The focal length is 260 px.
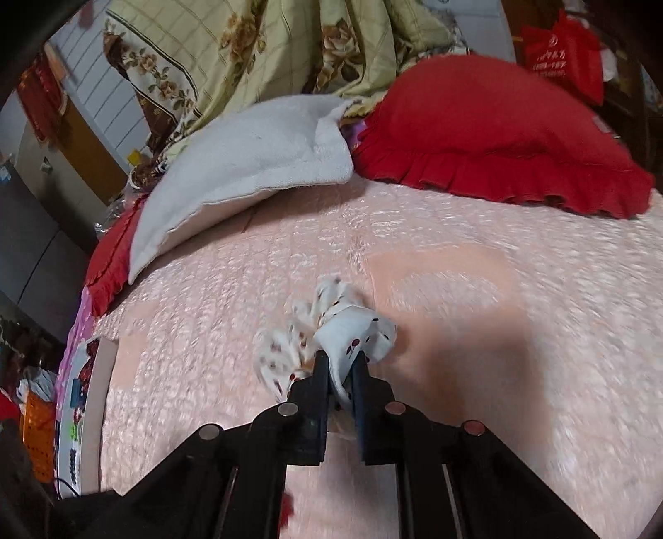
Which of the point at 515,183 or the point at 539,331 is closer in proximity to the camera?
the point at 539,331

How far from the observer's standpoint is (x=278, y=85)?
1.577ft

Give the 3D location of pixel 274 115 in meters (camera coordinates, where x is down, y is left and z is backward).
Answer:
(-0.216, 0.072, -0.248)

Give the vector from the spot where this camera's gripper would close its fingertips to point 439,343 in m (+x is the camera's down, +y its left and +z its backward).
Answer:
(-0.008, -0.062, -0.012)

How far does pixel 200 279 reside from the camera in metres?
0.278

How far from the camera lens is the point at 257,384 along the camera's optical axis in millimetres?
173

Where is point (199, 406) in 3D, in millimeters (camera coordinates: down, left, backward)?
(95, 113, -179)

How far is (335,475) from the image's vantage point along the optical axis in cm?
12.0

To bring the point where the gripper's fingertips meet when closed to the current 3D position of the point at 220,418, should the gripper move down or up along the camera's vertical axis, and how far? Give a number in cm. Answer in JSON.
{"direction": "down", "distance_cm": 6.0}

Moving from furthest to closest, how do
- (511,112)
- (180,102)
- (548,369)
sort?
1. (180,102)
2. (511,112)
3. (548,369)

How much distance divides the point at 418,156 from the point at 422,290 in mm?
154

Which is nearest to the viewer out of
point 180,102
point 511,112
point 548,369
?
point 548,369

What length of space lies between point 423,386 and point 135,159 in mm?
1344

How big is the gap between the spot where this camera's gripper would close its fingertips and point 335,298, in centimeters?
4.0

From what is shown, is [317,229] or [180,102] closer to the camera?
[317,229]

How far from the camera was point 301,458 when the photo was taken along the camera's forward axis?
0.219 feet

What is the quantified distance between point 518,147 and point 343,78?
650mm

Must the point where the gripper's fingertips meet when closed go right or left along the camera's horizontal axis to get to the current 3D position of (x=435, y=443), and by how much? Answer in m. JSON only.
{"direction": "right", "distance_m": 0.028}

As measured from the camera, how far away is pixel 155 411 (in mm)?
194

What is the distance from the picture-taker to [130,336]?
0.289 m

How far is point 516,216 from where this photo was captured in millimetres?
164

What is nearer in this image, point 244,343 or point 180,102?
point 244,343

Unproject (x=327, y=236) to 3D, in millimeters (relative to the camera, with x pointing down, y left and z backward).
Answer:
(-53, 6, -231)

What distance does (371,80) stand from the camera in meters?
0.532

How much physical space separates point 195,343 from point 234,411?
9.1 cm

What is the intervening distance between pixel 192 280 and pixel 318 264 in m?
0.178

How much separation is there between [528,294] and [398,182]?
6.51 inches
